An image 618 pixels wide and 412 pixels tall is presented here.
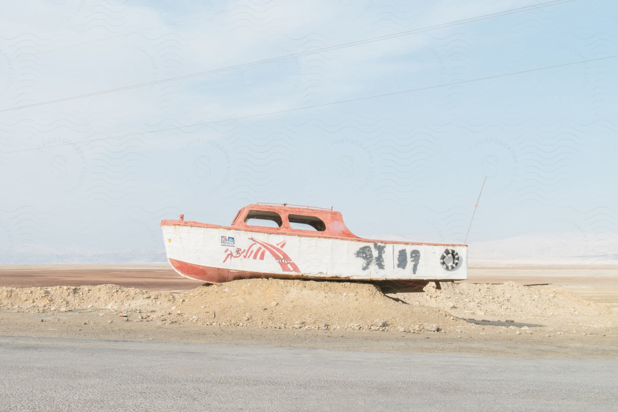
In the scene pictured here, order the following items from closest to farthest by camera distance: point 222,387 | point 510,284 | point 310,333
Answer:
point 222,387
point 310,333
point 510,284

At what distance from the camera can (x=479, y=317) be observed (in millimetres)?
22109

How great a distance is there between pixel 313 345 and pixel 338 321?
4.06 meters

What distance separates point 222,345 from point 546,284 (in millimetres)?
30126

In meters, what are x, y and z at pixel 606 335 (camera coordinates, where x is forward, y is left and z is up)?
(15.67, -9.34, -4.06)

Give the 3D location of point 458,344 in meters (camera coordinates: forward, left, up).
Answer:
(12.67, -3.79, -3.52)

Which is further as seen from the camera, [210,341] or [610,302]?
[610,302]

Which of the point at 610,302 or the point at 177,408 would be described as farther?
the point at 610,302

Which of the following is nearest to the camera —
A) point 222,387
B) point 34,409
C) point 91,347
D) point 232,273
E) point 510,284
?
point 34,409

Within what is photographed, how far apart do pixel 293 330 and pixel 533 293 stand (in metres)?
19.1

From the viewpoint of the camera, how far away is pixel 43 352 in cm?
959

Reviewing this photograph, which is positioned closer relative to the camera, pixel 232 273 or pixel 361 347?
pixel 361 347

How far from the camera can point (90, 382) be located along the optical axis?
719cm

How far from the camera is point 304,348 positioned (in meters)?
11.1

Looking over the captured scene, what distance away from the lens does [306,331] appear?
47.5ft

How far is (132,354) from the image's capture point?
961 centimetres

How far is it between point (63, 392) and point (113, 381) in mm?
778

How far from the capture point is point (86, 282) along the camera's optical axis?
4081cm

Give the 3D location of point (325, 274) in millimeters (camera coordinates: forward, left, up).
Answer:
(17656, -588, -2425)

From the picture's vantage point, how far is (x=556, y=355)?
452 inches

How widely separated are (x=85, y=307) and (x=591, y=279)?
57.6 m

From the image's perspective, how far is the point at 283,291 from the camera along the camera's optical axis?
16.9 metres

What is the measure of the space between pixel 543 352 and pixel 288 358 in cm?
636
